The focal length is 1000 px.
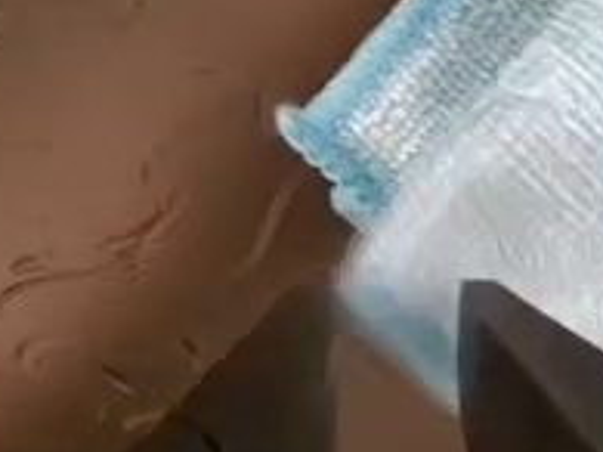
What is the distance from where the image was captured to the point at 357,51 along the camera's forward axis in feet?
0.48

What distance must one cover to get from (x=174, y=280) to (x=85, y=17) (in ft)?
0.15

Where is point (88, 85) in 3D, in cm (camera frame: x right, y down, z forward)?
(-3.5, -2.3, 16.3)

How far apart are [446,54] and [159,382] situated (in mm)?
79

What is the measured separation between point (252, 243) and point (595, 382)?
0.09 meters

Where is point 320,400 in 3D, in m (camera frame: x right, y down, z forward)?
(0.001, 0.014, 0.083)

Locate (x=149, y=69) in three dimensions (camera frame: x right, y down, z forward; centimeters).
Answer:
(-2.4, -2.5, 16.1)

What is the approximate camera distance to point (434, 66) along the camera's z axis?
133 millimetres

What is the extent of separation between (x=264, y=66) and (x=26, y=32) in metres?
0.04

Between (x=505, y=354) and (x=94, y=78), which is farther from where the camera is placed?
(x=94, y=78)

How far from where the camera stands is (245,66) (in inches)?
6.15

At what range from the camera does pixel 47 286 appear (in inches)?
6.93

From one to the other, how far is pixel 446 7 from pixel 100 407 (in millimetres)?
94

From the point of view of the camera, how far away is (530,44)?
12.8 cm

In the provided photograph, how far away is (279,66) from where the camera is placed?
6.07 inches

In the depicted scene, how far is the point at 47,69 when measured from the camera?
163mm

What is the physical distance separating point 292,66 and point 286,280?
3.5 centimetres

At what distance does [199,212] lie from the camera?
167 mm

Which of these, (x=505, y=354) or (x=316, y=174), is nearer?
(x=505, y=354)

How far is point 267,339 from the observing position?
90mm
